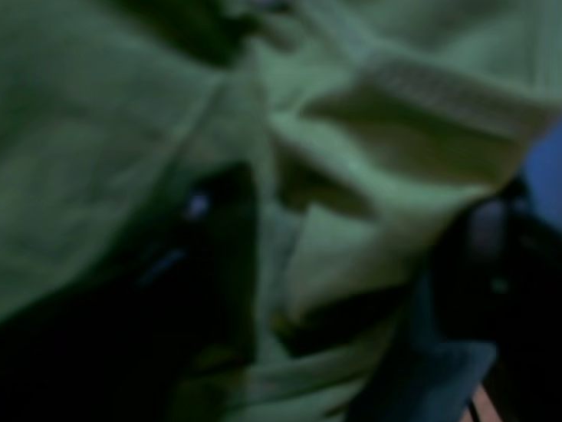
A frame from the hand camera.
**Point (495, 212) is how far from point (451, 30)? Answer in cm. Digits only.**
4.2

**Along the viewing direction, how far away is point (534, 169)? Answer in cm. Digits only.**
10.8

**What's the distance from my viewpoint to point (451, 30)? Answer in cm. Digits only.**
8.8

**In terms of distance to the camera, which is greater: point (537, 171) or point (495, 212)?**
point (537, 171)

